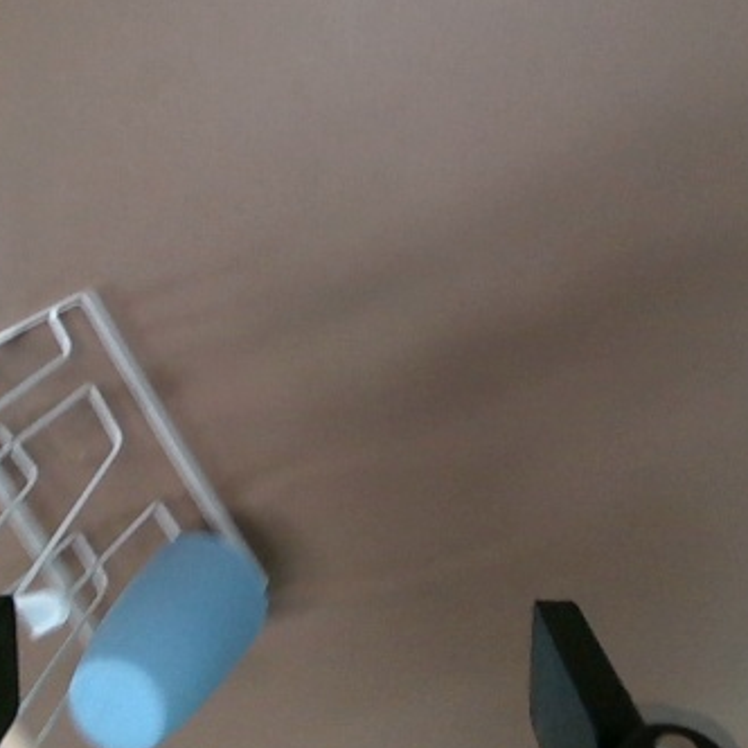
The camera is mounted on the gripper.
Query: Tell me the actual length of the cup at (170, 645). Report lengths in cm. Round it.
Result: 13 centimeters, roughly.
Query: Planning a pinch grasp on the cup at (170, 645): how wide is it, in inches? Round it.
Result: roughly 3 inches
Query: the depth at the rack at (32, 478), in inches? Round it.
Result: It's roughly 22 inches from the lens.
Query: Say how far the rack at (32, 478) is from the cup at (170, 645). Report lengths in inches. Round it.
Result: Around 7 inches, point to point.
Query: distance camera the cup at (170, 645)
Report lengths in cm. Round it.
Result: 44 centimeters or so.
